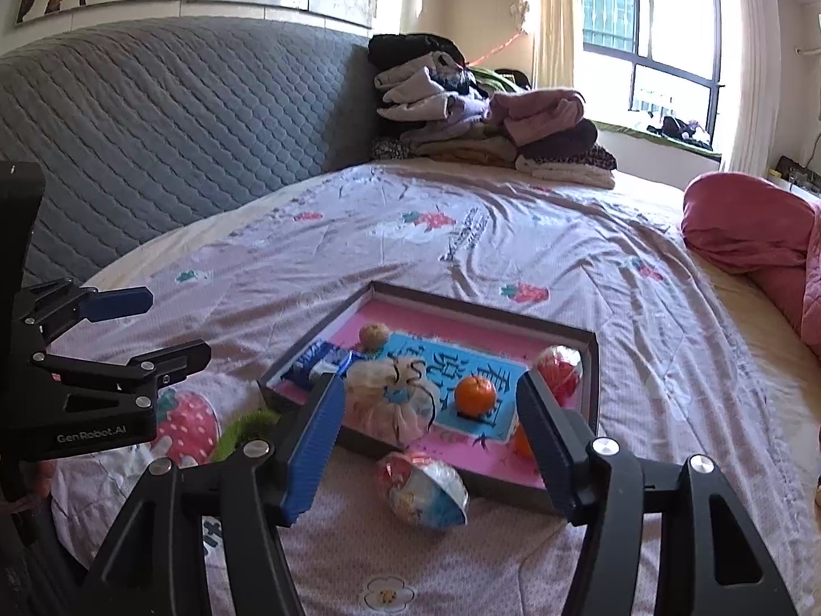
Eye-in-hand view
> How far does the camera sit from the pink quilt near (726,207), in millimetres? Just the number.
598
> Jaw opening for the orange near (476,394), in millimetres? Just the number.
38
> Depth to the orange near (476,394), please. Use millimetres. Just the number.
302
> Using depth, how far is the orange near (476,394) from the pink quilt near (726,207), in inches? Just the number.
30.6
